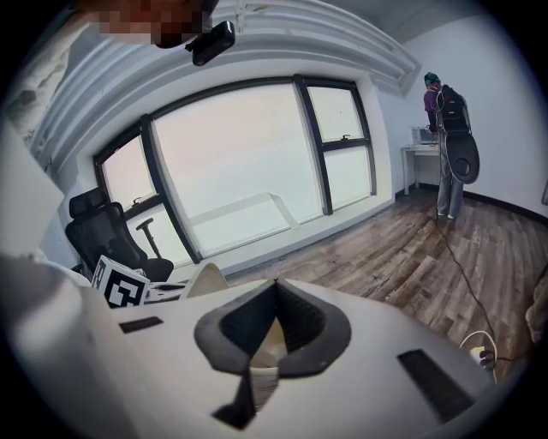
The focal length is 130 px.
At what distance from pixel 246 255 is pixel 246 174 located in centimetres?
82.2

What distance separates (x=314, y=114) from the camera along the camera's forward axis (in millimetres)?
1185

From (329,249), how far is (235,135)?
4.663 feet

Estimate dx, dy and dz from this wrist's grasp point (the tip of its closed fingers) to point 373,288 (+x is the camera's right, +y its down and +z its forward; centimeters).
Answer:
(60.9, 39.3, 51.0)

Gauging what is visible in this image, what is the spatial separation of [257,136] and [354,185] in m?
1.42

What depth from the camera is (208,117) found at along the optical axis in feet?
3.40

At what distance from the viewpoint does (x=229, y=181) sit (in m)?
1.26

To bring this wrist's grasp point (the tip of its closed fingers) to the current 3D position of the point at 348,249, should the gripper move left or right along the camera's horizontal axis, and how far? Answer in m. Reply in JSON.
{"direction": "right", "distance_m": 0.641}

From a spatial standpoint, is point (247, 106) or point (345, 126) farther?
point (345, 126)

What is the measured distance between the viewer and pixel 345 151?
4.787ft

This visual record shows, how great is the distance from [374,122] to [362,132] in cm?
22.4

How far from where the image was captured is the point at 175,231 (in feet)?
3.99

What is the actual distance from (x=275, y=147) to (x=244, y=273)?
1297mm

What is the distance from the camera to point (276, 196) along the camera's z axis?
4.674ft

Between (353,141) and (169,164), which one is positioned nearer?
(169,164)

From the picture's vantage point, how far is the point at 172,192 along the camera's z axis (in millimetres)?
1136

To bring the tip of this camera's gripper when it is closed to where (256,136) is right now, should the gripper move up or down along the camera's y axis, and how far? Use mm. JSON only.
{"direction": "up", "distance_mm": 867}

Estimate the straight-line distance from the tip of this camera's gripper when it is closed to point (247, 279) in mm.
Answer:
1068

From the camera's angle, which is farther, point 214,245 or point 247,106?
point 214,245

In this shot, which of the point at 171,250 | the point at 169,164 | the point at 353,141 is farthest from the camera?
the point at 353,141

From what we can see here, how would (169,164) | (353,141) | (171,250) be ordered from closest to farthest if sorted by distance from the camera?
(169,164)
(171,250)
(353,141)

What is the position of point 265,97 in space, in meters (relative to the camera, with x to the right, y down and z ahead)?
(-0.103, -1.274, 1.098)

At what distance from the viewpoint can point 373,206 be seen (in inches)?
55.89

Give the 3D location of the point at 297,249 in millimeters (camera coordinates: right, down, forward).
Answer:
(217, 335, 1232)

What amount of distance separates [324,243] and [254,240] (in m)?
0.76

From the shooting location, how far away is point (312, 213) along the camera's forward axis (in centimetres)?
159.1

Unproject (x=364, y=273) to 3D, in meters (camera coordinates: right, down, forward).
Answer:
(0.609, 0.399, 0.739)
